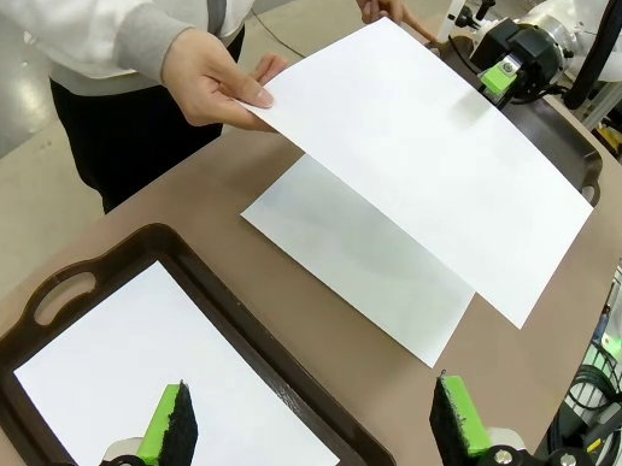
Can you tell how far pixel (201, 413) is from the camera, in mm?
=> 409
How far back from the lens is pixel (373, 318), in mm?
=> 504
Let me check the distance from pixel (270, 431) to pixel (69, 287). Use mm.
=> 274
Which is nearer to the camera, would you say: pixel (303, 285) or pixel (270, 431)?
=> pixel (270, 431)
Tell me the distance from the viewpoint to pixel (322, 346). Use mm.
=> 476
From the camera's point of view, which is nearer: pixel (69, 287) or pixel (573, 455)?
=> pixel (573, 455)
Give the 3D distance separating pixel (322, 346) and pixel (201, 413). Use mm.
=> 152
